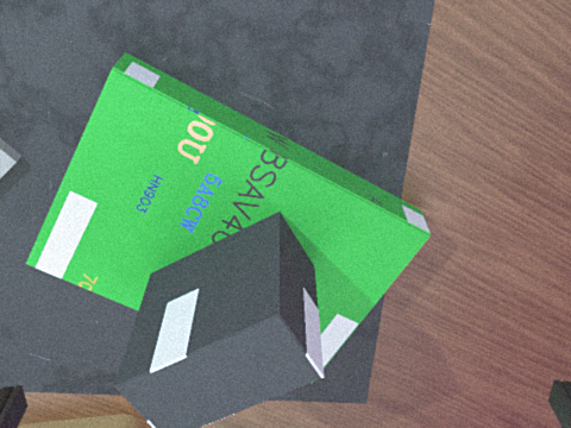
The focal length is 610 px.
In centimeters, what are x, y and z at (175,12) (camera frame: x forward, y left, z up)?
(27.9, 5.1, 9.3)

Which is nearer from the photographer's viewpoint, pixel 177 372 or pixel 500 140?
pixel 177 372

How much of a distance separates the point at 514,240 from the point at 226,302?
0.178 m

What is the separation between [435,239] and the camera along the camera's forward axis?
341 mm

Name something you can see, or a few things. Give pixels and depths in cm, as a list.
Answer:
- book [208, 187]: 29.5 cm
- box [224, 329]: 24.1 cm

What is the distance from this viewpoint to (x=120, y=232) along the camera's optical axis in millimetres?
307

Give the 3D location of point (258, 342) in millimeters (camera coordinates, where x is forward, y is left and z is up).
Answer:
(237, 10, -50)

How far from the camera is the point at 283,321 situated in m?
0.232

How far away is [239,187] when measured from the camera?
0.295 metres

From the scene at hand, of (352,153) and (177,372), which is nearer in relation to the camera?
(177,372)

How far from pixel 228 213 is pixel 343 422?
7.57 inches

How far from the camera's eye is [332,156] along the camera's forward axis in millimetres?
315

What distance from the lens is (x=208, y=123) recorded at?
0.913 ft

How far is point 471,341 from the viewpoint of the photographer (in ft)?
1.240

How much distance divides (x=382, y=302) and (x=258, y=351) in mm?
141

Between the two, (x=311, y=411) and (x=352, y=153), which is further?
(x=311, y=411)

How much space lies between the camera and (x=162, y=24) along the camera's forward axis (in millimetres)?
282

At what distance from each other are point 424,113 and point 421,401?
202 mm
